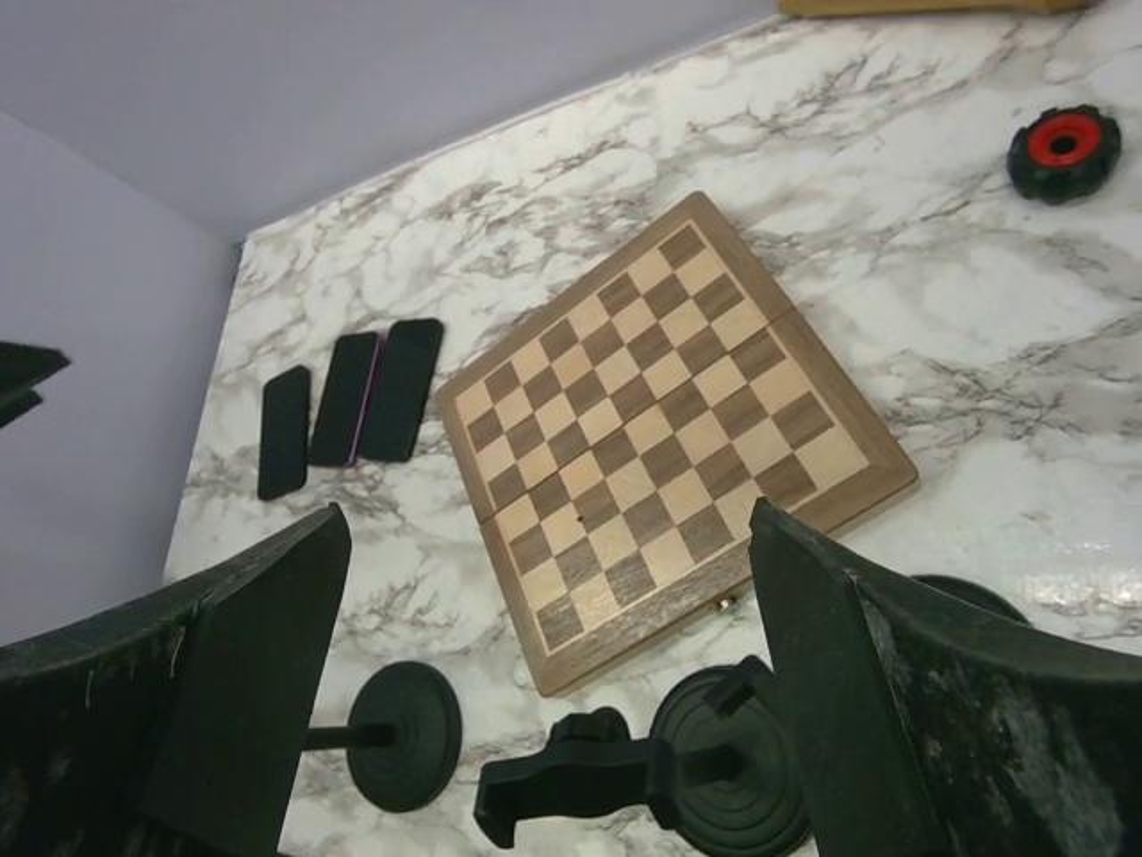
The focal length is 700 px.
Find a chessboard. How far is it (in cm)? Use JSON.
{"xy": [668, 393], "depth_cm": 51.0}
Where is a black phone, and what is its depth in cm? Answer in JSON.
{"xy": [288, 393], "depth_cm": 78.4}
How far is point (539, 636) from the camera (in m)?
0.500
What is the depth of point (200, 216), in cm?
93.7
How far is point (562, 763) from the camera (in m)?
0.255
